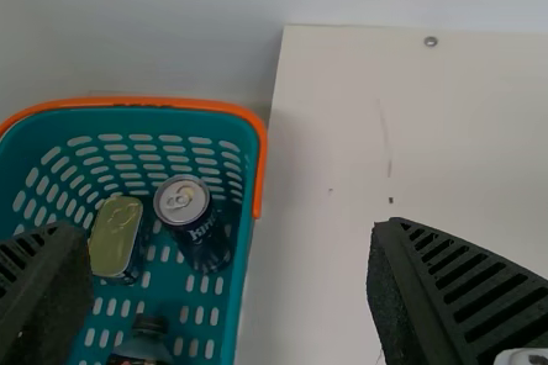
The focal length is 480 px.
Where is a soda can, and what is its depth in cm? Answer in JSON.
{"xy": [185, 212], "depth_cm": 46.6}
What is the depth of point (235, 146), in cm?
50.8
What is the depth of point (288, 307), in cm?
42.9
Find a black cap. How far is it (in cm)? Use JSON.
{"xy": [145, 321], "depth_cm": 52.0}
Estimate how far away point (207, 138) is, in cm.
51.9
